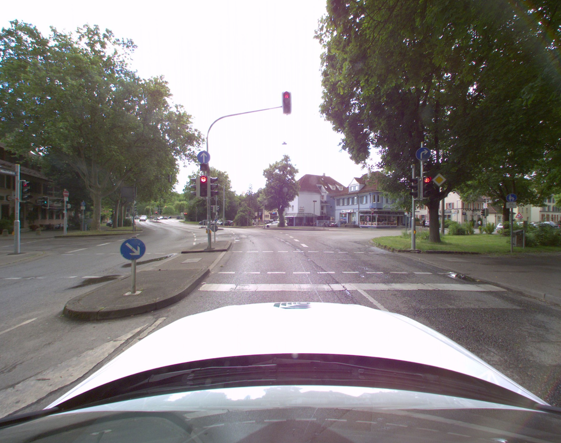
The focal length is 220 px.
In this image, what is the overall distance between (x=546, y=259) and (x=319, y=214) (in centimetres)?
4920

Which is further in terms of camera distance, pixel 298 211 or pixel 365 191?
pixel 298 211

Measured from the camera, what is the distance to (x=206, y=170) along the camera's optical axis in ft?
32.6

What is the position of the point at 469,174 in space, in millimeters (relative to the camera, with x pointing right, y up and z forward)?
(11872, 2891, 13572)

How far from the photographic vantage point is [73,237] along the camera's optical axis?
2024 cm

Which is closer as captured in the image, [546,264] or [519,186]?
[546,264]

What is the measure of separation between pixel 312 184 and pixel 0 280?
5736 cm

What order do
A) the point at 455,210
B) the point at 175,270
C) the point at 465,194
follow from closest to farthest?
the point at 175,270, the point at 465,194, the point at 455,210

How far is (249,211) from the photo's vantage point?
40.9 metres

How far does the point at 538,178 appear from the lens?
19987 mm

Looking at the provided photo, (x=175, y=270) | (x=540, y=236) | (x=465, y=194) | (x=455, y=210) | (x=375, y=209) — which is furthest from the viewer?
(x=455, y=210)

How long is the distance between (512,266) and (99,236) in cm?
2806

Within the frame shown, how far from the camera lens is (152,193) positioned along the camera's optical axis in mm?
41036

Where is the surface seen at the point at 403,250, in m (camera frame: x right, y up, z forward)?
(5.70, -1.32, 10.23)

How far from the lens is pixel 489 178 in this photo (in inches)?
801

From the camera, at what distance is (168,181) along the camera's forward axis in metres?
35.5

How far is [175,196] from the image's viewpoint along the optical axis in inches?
2144

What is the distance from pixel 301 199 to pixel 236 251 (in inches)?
1868

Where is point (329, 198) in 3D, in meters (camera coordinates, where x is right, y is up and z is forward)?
(13.47, 6.28, 60.39)

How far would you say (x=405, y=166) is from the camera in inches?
541

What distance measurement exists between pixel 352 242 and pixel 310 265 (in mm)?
8424

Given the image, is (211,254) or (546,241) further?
(546,241)

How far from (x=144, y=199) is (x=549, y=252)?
233 feet
